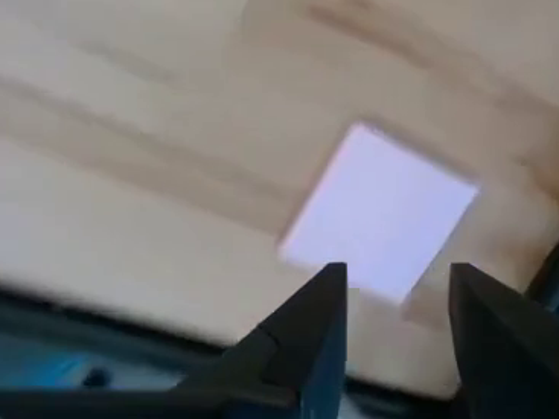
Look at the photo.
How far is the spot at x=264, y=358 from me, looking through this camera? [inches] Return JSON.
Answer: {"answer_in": 2.5}
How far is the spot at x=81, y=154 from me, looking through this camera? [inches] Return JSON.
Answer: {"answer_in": 9.2}
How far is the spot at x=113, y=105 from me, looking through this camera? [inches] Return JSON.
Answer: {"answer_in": 8.9}
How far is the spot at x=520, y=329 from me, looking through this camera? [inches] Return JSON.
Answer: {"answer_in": 2.7}
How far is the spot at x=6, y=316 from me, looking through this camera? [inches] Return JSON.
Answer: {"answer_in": 10.3}
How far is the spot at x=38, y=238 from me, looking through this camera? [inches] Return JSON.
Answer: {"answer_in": 9.9}
